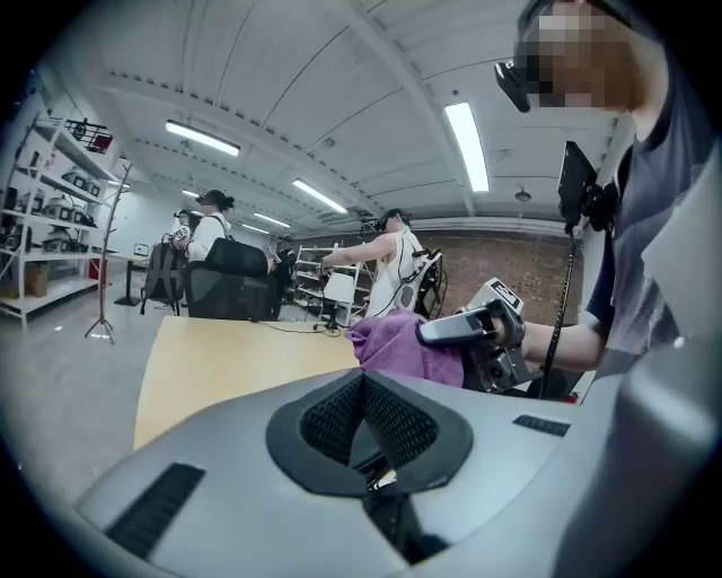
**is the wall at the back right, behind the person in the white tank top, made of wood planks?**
No, that wall is brick.

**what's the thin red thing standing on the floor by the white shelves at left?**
a coat rack-like stand

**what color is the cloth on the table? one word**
Purple

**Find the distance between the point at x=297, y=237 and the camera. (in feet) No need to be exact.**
17

